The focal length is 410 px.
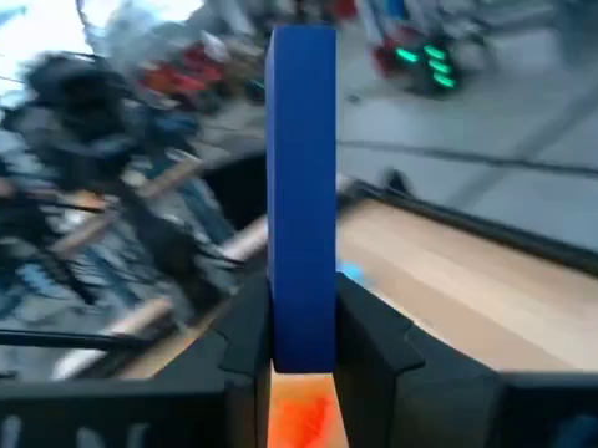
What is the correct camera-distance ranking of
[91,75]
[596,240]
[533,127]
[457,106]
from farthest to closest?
[457,106] → [533,127] → [596,240] → [91,75]

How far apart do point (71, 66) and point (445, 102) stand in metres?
3.462

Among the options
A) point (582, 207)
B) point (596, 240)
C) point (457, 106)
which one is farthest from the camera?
point (457, 106)

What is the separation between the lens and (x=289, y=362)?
0.280 feet

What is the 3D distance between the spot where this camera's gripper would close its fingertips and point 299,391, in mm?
367

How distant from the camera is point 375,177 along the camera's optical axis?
9.382ft

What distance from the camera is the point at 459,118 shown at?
304.5 cm

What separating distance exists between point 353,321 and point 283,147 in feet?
0.123

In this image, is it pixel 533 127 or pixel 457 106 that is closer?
pixel 533 127

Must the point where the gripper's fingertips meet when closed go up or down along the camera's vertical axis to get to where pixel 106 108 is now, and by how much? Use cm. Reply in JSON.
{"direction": "up", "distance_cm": 14.0}

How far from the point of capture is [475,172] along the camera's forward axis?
234.8cm

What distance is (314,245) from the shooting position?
8.5 centimetres

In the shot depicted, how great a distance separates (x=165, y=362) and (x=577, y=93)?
290.4cm

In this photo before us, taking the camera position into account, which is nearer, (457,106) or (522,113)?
(522,113)

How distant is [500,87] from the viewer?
317.8 centimetres

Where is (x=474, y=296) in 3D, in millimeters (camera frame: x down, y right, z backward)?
(83, 199, -478)

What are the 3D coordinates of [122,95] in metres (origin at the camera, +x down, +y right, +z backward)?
(-0.139, -0.190, -0.413)

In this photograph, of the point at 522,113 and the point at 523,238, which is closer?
the point at 523,238

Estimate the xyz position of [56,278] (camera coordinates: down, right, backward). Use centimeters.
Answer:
(25.8, -115.4, -180.9)

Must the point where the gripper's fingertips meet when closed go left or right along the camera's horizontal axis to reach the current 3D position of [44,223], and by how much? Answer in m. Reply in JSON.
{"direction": "left", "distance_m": 1.235}

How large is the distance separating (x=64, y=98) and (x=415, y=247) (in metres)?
0.491

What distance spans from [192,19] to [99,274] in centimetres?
429.0

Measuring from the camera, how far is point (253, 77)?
551.5 centimetres

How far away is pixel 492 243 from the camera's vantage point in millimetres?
537

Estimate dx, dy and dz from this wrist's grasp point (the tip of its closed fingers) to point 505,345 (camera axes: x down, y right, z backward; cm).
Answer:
(10.1, 20.0, -30.1)

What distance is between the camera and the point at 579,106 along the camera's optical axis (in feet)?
8.022

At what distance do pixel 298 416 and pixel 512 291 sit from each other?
0.883 ft
